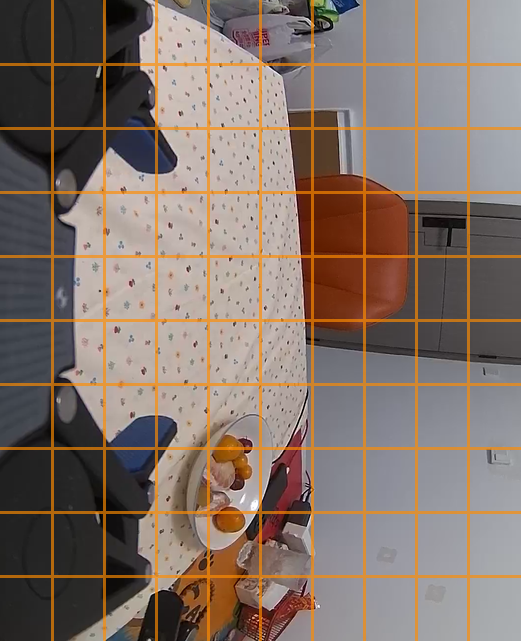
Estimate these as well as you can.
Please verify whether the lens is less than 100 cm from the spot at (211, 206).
yes

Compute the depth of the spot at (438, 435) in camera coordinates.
~138.6 cm

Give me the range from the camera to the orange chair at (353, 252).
~115.9 cm

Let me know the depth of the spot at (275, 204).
~58.7 cm

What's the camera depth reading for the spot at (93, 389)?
~30.4 cm

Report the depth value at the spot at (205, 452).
~42.6 cm

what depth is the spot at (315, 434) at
~152.3 cm

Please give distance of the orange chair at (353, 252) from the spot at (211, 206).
~81.4 cm

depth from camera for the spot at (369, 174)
~183.9 cm

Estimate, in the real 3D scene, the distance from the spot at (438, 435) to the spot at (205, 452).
~130.7 cm

